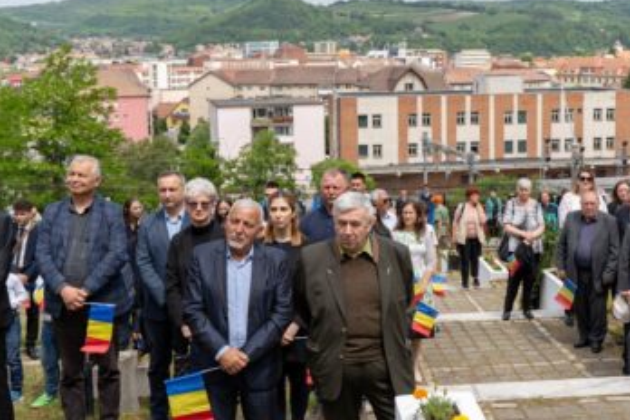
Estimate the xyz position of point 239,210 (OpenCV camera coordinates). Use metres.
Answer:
(-0.42, 0.00, 4.74)

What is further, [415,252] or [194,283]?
[415,252]

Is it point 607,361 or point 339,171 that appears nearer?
point 339,171

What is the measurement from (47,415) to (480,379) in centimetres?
392

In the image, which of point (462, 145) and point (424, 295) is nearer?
point (424, 295)

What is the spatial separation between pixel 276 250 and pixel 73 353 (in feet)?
7.05

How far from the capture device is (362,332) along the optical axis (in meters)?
4.66

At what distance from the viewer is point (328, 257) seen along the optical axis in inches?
184

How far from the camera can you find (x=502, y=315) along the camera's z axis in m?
10.6

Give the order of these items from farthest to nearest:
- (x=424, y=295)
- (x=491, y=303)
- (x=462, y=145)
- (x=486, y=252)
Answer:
(x=462, y=145) > (x=486, y=252) > (x=491, y=303) > (x=424, y=295)

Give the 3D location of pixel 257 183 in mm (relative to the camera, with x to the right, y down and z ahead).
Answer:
(-3746, -1774, 54991)

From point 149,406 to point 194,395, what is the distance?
223 cm

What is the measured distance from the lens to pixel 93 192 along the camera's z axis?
19.9ft

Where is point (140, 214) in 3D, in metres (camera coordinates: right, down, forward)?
(-2.05, 0.04, 9.91)

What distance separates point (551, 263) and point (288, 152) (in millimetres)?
46669

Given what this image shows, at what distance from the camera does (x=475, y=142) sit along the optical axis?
67260mm

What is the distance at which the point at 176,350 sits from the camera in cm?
640

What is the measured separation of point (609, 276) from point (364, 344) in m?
4.60

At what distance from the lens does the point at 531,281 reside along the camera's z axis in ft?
33.1

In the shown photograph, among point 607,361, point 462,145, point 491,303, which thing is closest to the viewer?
point 607,361

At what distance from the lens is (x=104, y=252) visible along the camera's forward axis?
5987 mm

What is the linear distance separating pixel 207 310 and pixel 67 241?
1630mm

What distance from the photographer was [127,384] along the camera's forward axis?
272 inches
